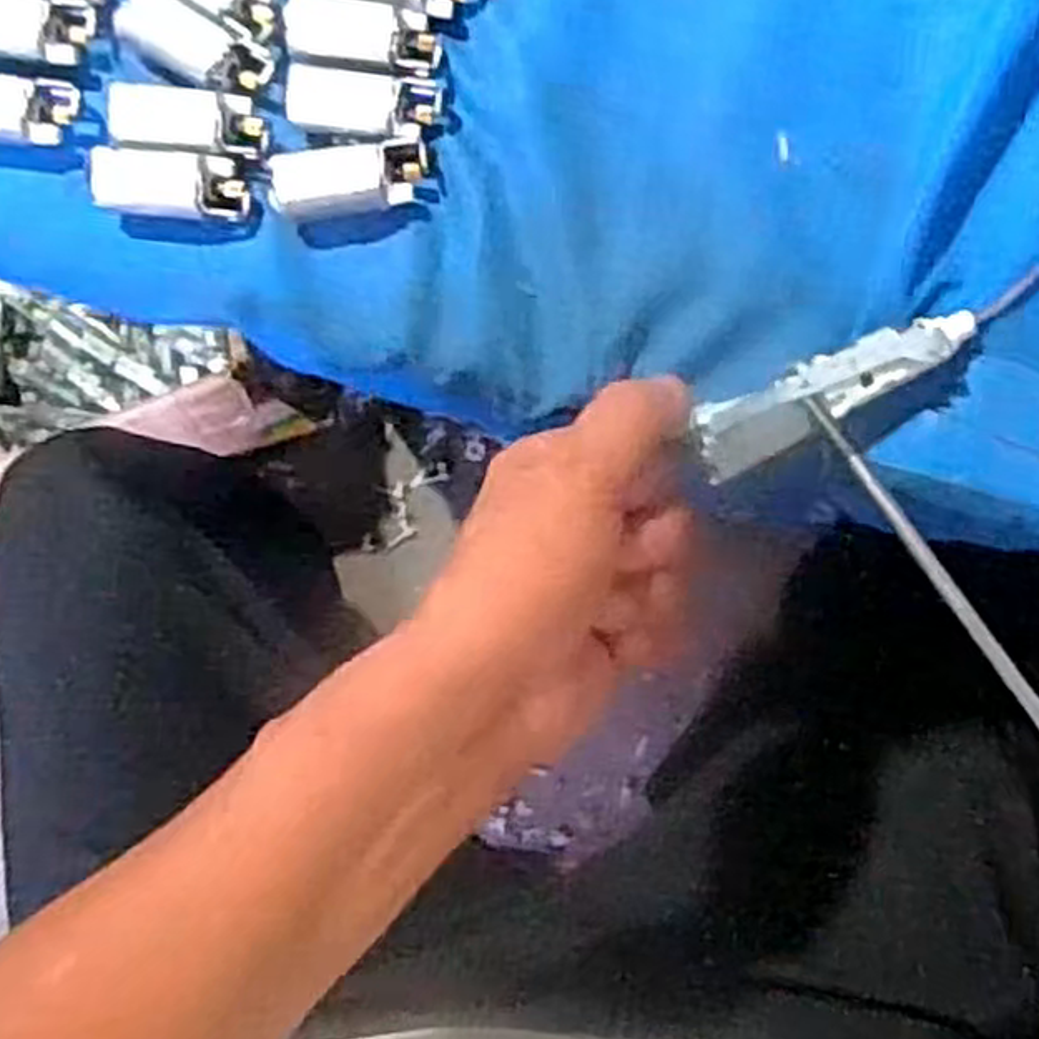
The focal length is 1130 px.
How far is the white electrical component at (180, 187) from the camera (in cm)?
35.9
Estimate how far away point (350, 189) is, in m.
0.35
